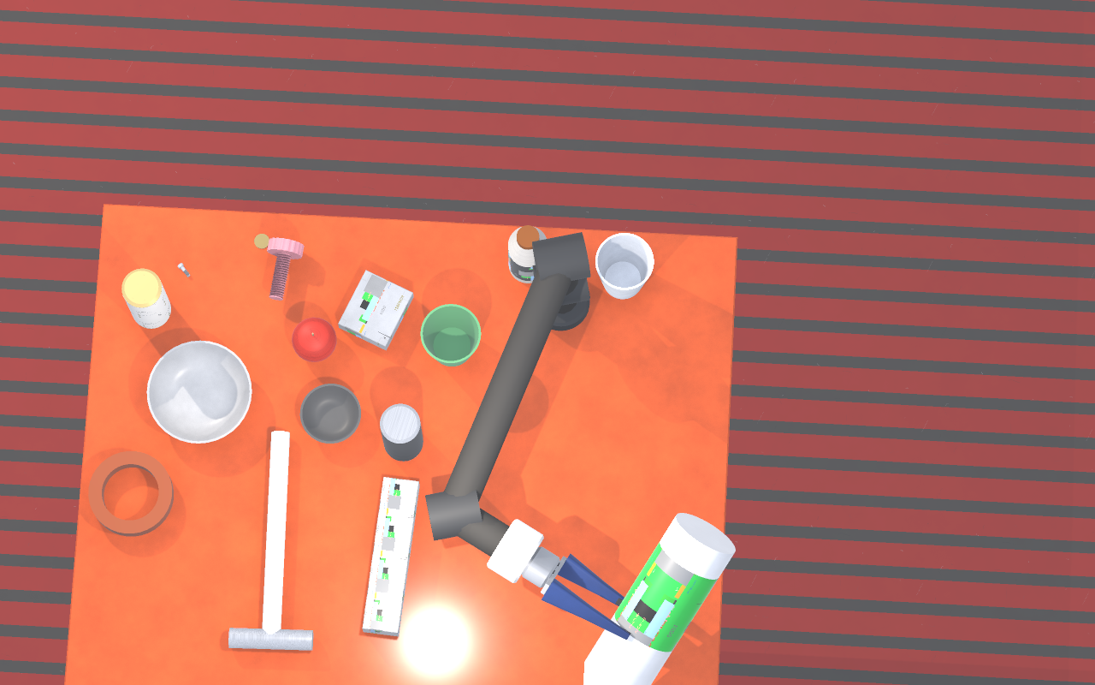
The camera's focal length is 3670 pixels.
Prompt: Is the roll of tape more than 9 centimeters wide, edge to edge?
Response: Yes.

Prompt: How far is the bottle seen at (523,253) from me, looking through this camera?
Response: Its depth is about 484 centimeters.

